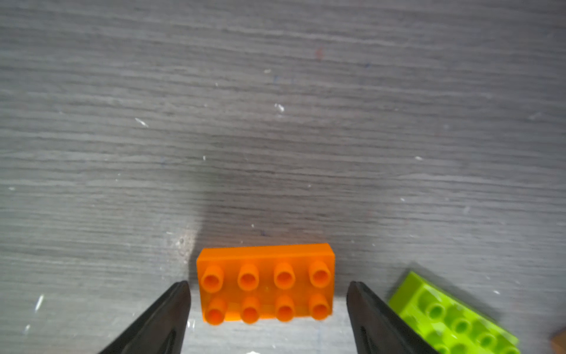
Q: If this picture were rotated 180 degrees, would the orange brick near [266, 287] end up to the right or left of the green brick near [453, 319]?
A: right
Q: Seen from the camera, which direction should I sweep my arm to get from the green brick near [453, 319] over to the orange brick near [266, 287]: right or left?
A: left
